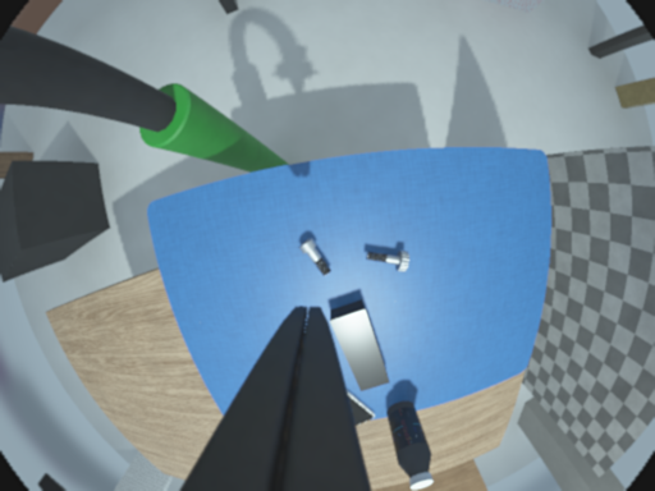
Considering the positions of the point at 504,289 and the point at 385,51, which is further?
the point at 385,51

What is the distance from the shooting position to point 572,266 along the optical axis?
33.8 cm

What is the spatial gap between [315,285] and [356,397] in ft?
0.654

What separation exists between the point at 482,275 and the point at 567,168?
0.347 meters

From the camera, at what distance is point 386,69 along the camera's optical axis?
85.8cm

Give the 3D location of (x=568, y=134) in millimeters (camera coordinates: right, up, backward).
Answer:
(1550, 711, -857)

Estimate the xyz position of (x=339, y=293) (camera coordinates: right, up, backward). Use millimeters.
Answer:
(15, -57, -283)

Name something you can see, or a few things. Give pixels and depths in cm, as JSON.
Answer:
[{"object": "bottle", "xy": [410, 443], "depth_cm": 23.8}, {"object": "block", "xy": [358, 344], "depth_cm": 26.6}, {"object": "bolt", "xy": [315, 256], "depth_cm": 25.9}]

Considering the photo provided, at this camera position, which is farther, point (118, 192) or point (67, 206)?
point (118, 192)

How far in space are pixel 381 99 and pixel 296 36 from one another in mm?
526

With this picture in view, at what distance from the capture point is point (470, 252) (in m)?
0.271

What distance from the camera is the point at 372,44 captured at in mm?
829

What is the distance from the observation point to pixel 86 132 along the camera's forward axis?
89.1 cm

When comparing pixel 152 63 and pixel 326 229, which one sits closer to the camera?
pixel 326 229

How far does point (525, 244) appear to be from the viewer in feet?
0.879

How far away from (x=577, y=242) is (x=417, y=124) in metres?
0.805

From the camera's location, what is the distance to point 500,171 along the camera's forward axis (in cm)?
24.9

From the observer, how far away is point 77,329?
32.1 centimetres
